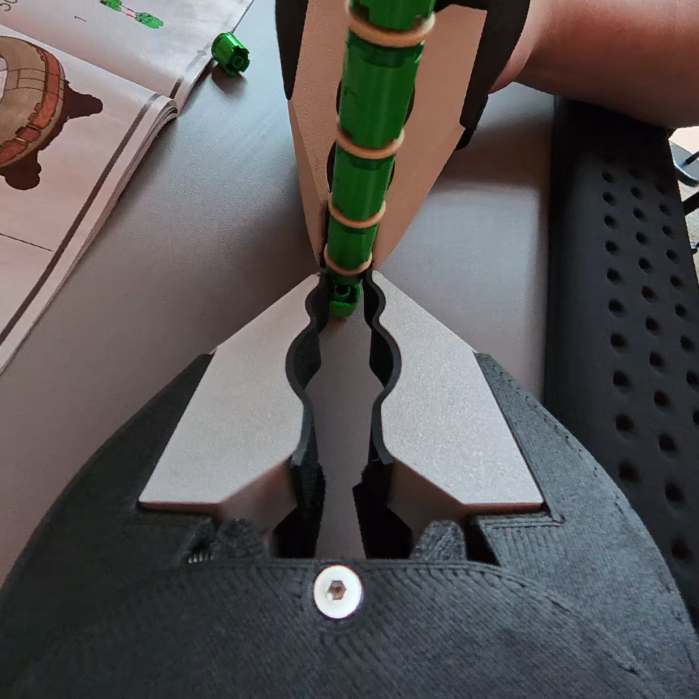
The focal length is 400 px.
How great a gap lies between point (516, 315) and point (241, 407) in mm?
172

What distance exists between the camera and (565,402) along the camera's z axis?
185 mm

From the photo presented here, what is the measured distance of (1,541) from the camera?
0.380ft

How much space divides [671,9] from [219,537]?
1.195 feet

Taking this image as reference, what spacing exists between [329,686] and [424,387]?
0.053 metres

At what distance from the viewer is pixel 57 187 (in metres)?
0.147

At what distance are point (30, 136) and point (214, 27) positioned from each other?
12.8 centimetres

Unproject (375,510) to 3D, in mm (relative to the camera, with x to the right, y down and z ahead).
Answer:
(10, 57, 151)

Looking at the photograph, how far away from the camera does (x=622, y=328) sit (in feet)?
0.664

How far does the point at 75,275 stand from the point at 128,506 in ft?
0.377

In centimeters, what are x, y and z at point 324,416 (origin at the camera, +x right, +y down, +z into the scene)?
(-0.9, 2.5, 15.8)

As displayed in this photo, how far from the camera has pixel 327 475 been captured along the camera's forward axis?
15.1 cm

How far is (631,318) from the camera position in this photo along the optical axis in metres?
0.207

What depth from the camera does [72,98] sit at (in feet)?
0.511

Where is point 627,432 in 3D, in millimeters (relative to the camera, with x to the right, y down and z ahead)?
(122, 36, 180)

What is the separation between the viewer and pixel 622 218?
240mm

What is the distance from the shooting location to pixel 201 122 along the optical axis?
187 mm

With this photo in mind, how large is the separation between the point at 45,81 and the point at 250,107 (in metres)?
0.088
